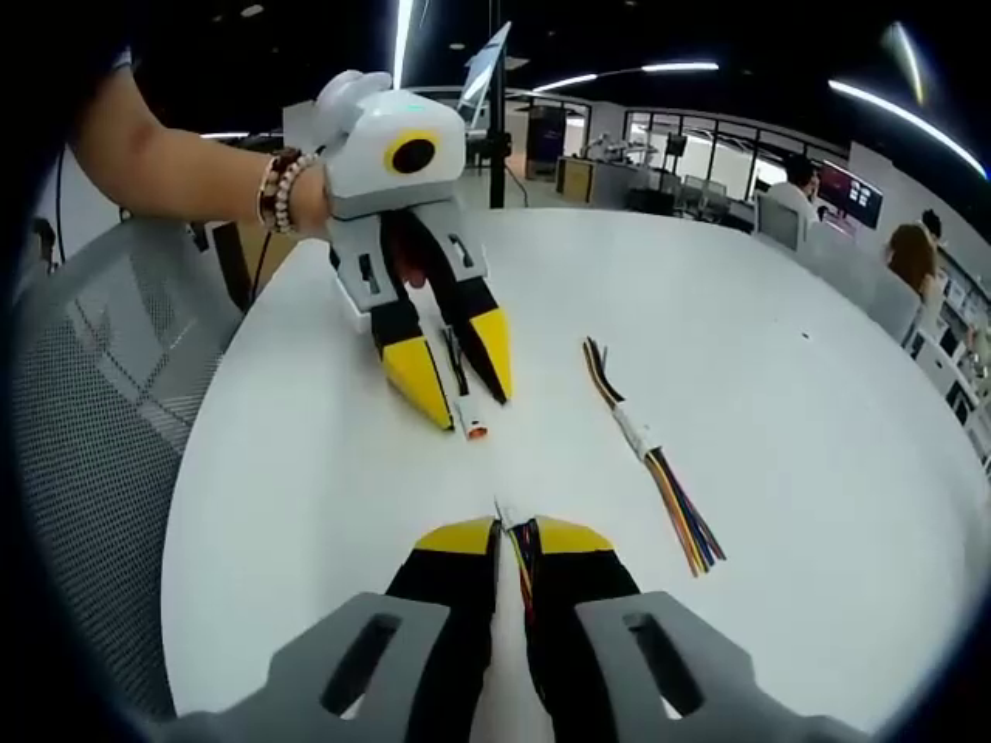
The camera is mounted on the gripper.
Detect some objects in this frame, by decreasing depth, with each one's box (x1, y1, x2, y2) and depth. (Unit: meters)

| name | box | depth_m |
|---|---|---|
| gray mesh chair | [658, 170, 681, 195] | 3.634 |
| gray mesh chair | [677, 175, 705, 214] | 3.535 |
| gray mesh chair | [701, 181, 729, 221] | 3.458 |
| beaded bracelet | [257, 147, 317, 234] | 0.149 |

